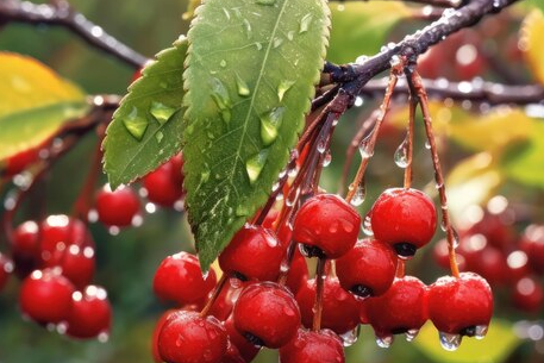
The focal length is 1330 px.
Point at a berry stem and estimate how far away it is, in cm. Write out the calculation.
Location: (436, 164)
Edge pixels: (414, 69), (457, 276)
Size in the image = √((457 − 414)² + (276 − 69)²) = 211 px
True size ≈ 2.9 cm
Distance = focal length × true size ÷ size in the image = 1330 × 2.9 ÷ 211 = 18.3 cm
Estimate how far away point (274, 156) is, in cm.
17.7
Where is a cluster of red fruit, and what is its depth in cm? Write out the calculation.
Location: (316, 302)
Edge pixels: (156, 329), (480, 276)
Size in the image = √((480 − 156)² + (329 − 276)²) = 328 px
True size ≈ 4.7 cm
Distance = focal length × true size ÷ size in the image = 1330 × 4.7 ÷ 328 = 19.1 cm
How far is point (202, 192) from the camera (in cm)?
17.7
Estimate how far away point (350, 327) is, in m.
0.198
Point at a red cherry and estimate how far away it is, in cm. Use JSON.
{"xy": [192, 343], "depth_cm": 18.4}
